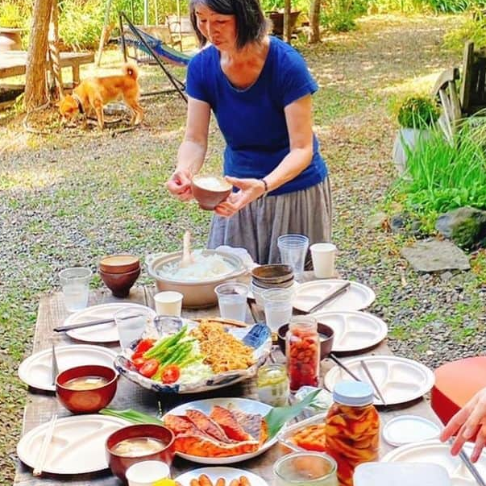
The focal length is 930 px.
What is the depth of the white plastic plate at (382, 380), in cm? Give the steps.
Endpoints: (326, 373), (430, 394)
Real size ~ 27.8 cm
Size in the image = sqrt((430 - 326)**2 + (394 - 373)**2) = 106 px
Distance from the camera = focal length * real size / size in the image = 930 * 27.8 / 106 = 243.9 cm
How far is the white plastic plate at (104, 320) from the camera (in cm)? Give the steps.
Endpoints: (55, 330), (154, 316)
Real size ~ 29.5 cm
Size in the image = sqrt((154 - 55)**2 + (330 - 316)**2) = 100 px
Distance from the camera = focal length * real size / size in the image = 930 * 29.5 / 100 = 274.4 cm
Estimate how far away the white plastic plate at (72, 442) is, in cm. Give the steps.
Endpoints: (17, 456), (128, 423)
Real size ~ 26.7 cm
Size in the image = sqrt((128 - 17)**2 + (456 - 423)**2) = 116 px
Distance from the camera = focal length * real size / size in the image = 930 * 26.7 / 116 = 214.1 cm
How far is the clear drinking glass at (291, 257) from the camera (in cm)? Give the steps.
Endpoints: (296, 234), (296, 280)
Real size ~ 15.0 cm
Size in the image = 280 - 234 = 46 px
Distance from the camera = focal length * real size / size in the image = 930 * 15.0 / 46 = 303.3 cm
